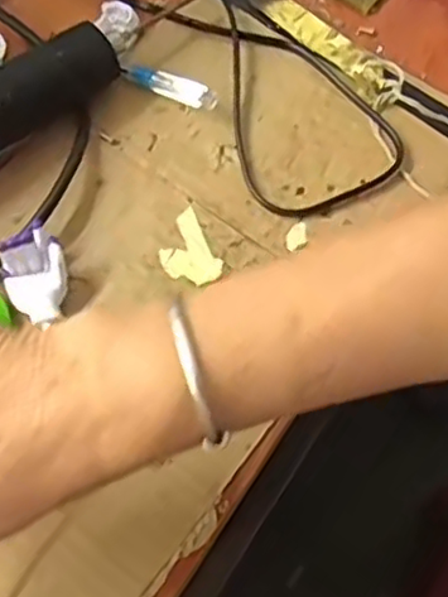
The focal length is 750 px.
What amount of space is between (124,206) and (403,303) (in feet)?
0.610

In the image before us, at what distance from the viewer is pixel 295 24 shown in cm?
41.8

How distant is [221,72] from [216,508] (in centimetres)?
22.6

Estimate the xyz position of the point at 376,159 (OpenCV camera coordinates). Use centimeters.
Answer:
(8.0, -7.3, 38.6)

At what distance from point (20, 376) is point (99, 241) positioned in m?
0.156

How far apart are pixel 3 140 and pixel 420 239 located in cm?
23.6

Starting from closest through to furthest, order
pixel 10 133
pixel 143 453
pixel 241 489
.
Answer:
pixel 143 453 → pixel 241 489 → pixel 10 133

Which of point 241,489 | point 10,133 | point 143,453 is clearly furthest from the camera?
point 10,133

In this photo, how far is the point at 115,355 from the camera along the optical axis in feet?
0.788

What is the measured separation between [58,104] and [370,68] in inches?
6.55

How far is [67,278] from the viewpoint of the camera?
0.373 m

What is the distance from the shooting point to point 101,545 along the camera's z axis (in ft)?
1.083

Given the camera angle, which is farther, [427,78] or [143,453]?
[427,78]

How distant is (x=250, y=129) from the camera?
0.398 m

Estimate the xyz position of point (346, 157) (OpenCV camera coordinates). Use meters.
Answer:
(0.065, -0.074, 0.389)

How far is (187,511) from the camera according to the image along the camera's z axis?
0.333 metres

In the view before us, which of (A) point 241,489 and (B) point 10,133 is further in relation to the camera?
(B) point 10,133

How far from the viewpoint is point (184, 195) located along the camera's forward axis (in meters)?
0.389

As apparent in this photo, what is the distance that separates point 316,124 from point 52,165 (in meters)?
0.140

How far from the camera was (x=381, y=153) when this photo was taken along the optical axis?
0.387m

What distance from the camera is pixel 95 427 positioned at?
0.233m

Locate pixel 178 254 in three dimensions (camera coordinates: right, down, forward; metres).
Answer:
(-0.022, -0.022, 0.378)
